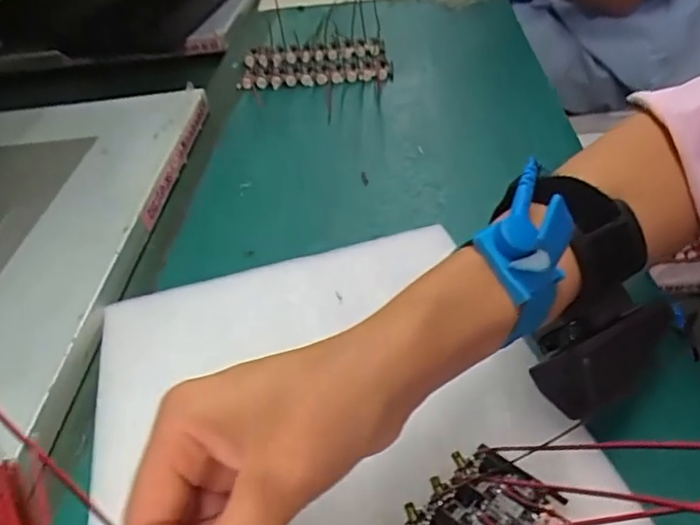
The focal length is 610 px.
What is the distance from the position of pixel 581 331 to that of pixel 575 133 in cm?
82.8

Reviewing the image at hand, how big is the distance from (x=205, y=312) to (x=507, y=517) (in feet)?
0.665

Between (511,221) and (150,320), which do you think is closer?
(511,221)

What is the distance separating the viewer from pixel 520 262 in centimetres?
22.1

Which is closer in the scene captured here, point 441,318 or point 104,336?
point 441,318

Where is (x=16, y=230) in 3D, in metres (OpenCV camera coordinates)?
(-0.251, -0.024, 0.456)

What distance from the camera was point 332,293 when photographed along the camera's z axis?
14.04 inches

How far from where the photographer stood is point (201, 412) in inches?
7.24

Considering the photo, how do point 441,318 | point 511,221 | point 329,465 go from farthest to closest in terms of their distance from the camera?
point 511,221 → point 441,318 → point 329,465

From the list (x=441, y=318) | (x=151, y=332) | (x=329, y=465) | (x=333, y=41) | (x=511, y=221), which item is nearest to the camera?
(x=329, y=465)

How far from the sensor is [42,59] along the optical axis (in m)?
0.772

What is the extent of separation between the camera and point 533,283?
218 mm

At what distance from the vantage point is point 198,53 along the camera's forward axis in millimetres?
765

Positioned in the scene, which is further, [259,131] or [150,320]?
[259,131]

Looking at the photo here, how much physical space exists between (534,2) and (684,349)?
3.159 feet

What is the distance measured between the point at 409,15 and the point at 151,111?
357 millimetres

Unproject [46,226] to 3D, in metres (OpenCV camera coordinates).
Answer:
(-0.229, -0.027, 0.456)

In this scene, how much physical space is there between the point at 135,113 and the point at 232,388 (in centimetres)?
44.3

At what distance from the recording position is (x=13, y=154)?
1.780 ft

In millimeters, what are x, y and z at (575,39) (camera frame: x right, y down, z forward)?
(395, -390, 1059)

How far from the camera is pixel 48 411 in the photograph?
308 millimetres

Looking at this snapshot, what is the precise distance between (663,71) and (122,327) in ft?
3.587

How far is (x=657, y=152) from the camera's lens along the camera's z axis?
275 mm
